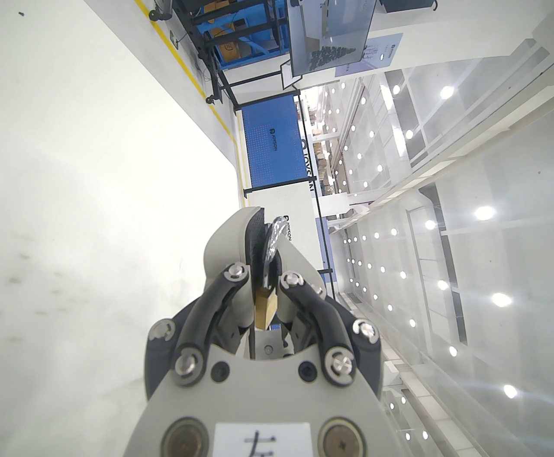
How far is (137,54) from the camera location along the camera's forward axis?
125.2cm

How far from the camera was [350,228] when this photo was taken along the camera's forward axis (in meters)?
6.68

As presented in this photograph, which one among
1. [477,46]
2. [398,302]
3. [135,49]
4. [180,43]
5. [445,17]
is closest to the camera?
[135,49]

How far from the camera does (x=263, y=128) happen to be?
10.762 feet

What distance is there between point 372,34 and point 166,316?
353.3 cm

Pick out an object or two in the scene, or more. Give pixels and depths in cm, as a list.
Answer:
- lock (265,309): 12.0 cm

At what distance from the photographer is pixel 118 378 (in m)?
0.20

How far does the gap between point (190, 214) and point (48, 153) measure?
0.728 feet

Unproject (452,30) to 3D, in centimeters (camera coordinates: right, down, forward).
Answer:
(234.3, -253.5, 230.0)

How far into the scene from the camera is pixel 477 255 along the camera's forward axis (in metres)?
3.23

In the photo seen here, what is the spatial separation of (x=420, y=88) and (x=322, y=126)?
256.0cm

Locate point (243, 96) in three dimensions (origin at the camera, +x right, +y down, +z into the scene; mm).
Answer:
(-395, -2072, 3191)

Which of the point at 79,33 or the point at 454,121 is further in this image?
the point at 454,121

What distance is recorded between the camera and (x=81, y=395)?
0.16 metres

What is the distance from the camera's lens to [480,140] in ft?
9.40

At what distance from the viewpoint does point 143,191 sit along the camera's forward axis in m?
0.26

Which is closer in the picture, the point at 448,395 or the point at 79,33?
the point at 79,33

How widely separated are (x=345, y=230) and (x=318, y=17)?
5729 millimetres
